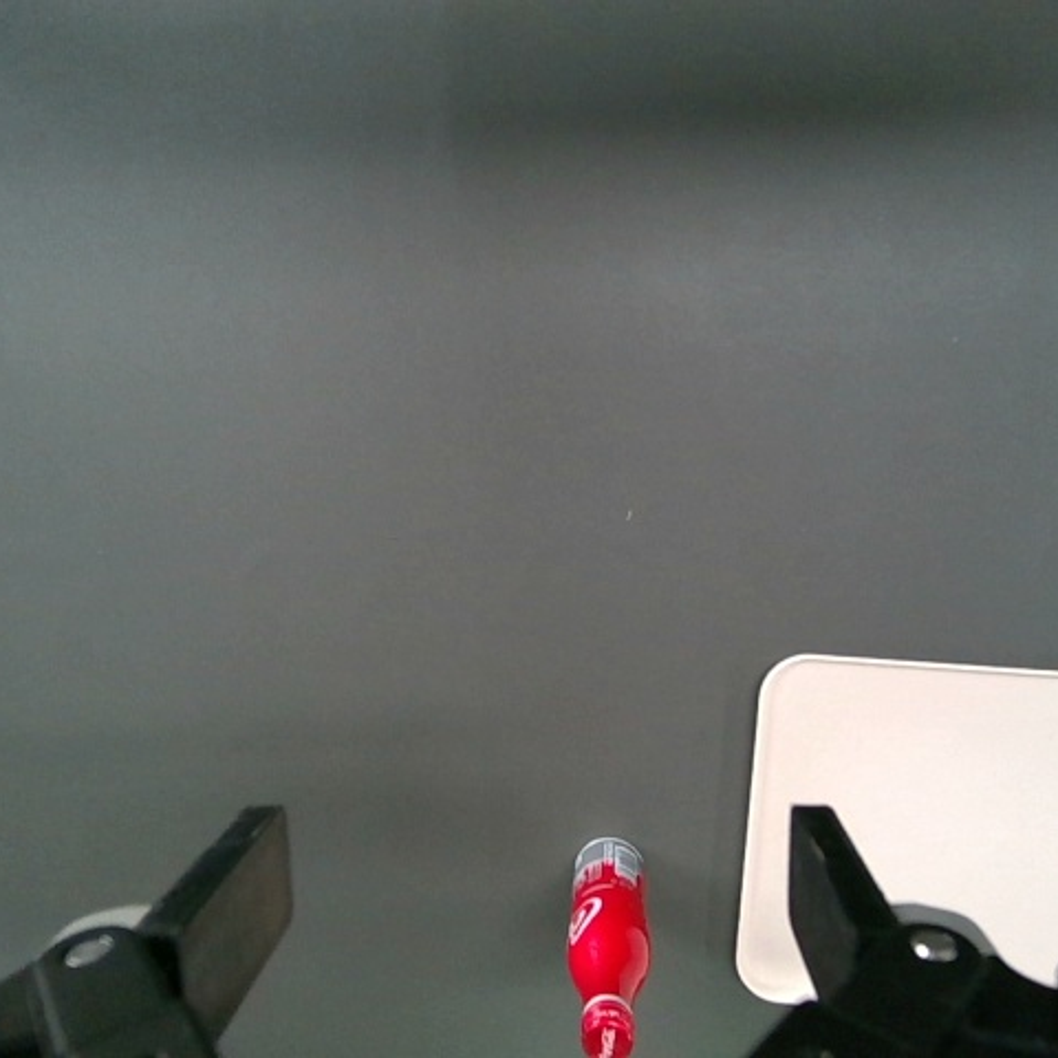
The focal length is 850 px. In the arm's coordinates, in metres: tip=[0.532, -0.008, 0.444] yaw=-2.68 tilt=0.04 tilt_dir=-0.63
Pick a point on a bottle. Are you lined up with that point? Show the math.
Bottle: pixel (609, 946)
Where the gripper would land: (585, 546)
Gap right in the image ~ 0.013 m
Gap up in the image ~ -0.232 m
Image right, in the arm's axes = (cos(yaw), sin(yaw)) = (cos(-2.68), sin(-2.68)) = (-0.895, -0.445)
Image up, in the arm's axes = (-sin(yaw), cos(yaw)) = (0.445, -0.895)
Move = gap right * image right + gap up * image up = 0.013 * (-0.895, -0.445) + (-0.232) * (0.445, -0.895) = (-0.115, 0.202) m
Goal = tip + move = (0.532, -0.008) + (-0.115, 0.202) = (0.417, 0.194) m
Distance to move = sqrt((-0.115)**2 + 0.202**2) = 0.232 m
Lined up (within 0.02 m)? 0.232 >= 0.02, so no
